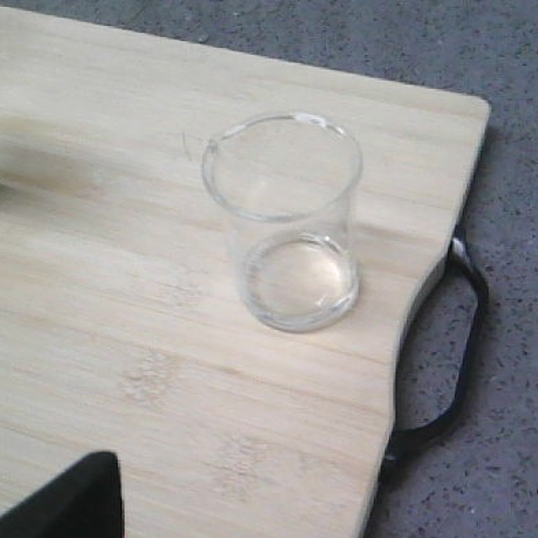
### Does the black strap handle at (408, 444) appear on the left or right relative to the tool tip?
Right

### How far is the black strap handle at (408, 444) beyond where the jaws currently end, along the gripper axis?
About 9.2cm

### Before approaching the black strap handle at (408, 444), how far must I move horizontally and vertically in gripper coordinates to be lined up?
Right: 1.8cm; down: 4.6cm

